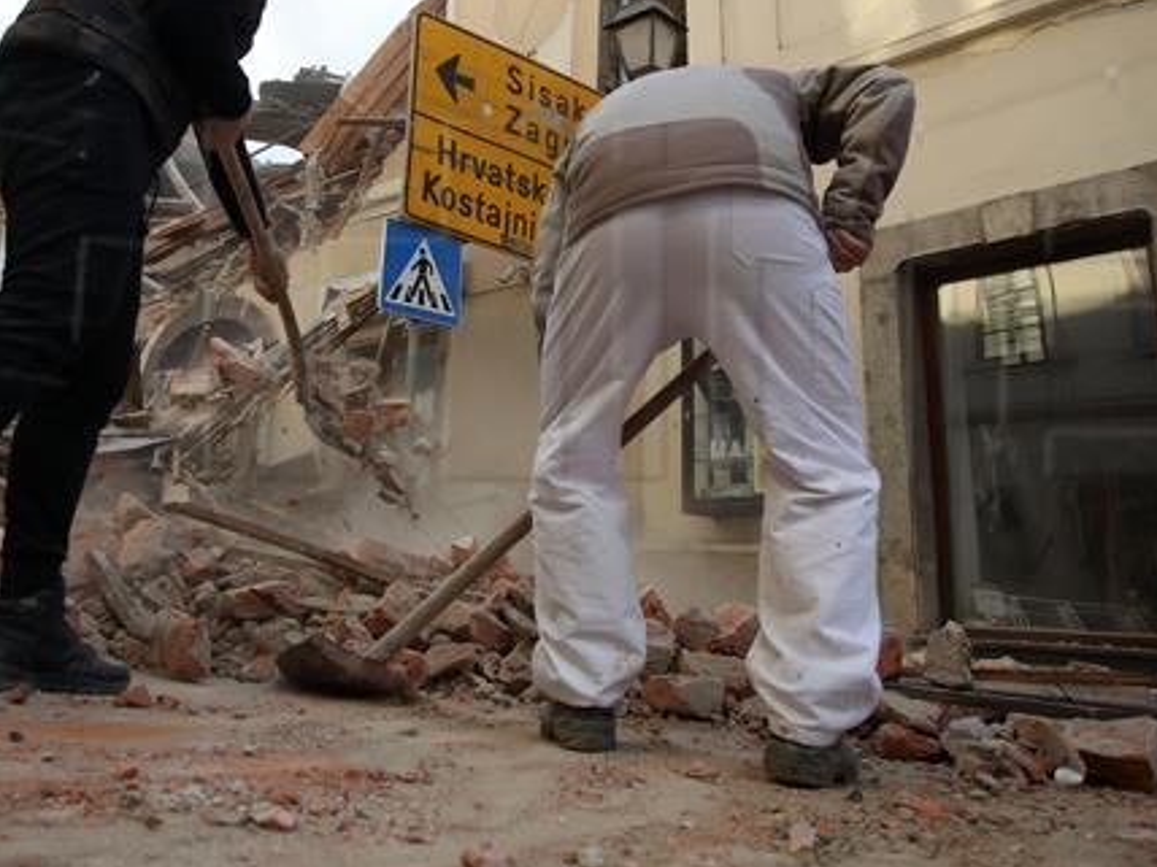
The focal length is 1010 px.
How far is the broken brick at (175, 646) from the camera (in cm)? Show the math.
Edges: (179, 612), (179, 681)
Real span ≈ 19.5 cm
Span in pixels = 681 - 612 = 69 px
Distance = focal length × real span / span in pixels = 1010 × 19.5 / 69 = 285.4 cm
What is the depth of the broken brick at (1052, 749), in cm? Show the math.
Edges: (1019, 714), (1079, 783)
Real span ≈ 19.7 cm
Span in pixels = √((1079 - 1019)² + (783 - 714)²) = 91 px
Distance = focal length × real span / span in pixels = 1010 × 19.7 / 91 = 218.6 cm
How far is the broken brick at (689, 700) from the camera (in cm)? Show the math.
Edges: (640, 691), (726, 702)
Real span ≈ 23.2 cm
Span in pixels = √((726 - 640)² + (702 - 691)²) = 87 px
Distance = focal length × real span / span in pixels = 1010 × 23.2 / 87 = 269.3 cm
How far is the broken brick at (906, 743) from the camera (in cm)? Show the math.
Edges: (865, 742), (946, 750)
Real span ≈ 18.4 cm
Span in pixels = √((946 - 865)² + (750 - 742)²) = 81 px
Distance = focal length × real span / span in pixels = 1010 × 18.4 / 81 = 229.4 cm
